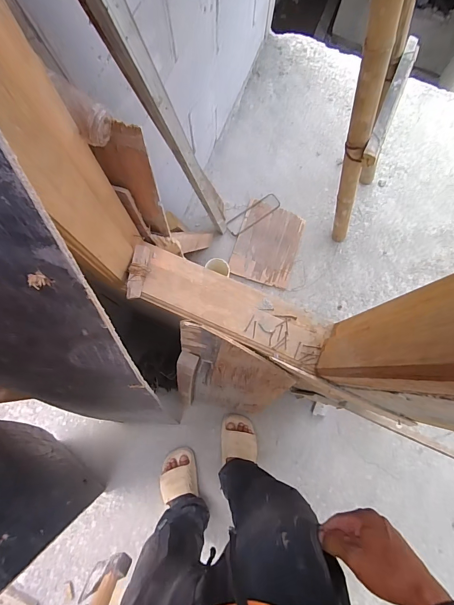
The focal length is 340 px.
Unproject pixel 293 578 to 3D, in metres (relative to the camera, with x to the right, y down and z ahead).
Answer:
(0.083, 0.347, 0.428)

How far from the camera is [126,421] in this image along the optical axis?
1245 mm

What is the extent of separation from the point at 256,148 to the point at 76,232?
133.2cm

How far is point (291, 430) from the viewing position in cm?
127.1

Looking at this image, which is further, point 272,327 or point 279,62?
point 279,62

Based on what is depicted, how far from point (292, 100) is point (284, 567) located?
5.669ft

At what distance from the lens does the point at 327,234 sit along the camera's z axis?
144.4 cm

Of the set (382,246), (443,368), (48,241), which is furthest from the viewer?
(382,246)

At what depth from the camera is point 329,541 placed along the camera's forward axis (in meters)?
0.43

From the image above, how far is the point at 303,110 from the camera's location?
1566mm

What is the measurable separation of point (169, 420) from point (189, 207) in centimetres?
85.4

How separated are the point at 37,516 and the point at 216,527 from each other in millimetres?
894

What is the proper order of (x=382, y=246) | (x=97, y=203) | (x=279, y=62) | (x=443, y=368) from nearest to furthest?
(x=443, y=368) < (x=97, y=203) < (x=382, y=246) < (x=279, y=62)

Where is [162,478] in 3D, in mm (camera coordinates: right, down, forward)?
(-230, 626, 1207)

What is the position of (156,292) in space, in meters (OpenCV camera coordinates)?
(-0.131, -0.019, 0.633)

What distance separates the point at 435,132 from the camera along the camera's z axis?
1.60 m

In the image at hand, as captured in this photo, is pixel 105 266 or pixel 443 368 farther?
pixel 105 266

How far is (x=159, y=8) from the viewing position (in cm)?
68.0

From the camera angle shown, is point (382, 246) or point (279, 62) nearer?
point (382, 246)

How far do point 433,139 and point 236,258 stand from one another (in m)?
1.12

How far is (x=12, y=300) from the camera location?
0.29 meters

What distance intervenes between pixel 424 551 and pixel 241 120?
1.84 m

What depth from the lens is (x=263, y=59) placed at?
5.309ft
